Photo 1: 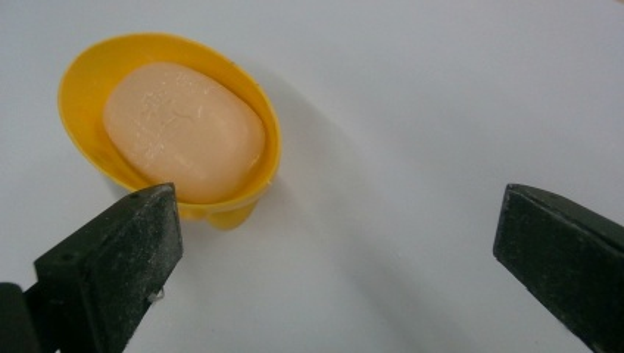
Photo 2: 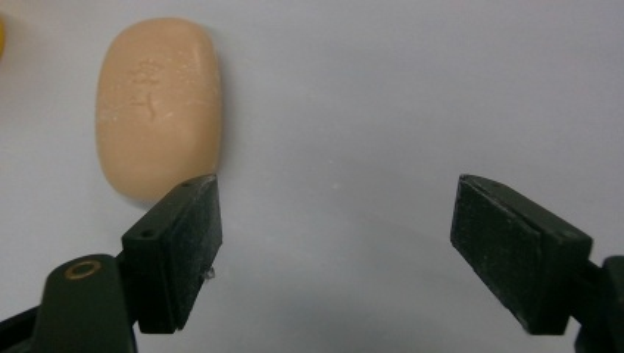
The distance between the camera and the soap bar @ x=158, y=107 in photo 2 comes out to 138 millimeters.
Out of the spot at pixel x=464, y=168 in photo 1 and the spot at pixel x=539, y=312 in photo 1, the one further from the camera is the spot at pixel x=464, y=168 in photo 1.
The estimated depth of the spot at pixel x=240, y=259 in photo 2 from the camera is 144 millimeters.
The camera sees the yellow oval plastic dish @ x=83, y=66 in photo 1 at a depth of 162 millimeters.
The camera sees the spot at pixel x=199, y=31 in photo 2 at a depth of 153 millimeters.
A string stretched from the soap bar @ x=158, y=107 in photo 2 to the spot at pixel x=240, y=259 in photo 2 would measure 76 millimeters.
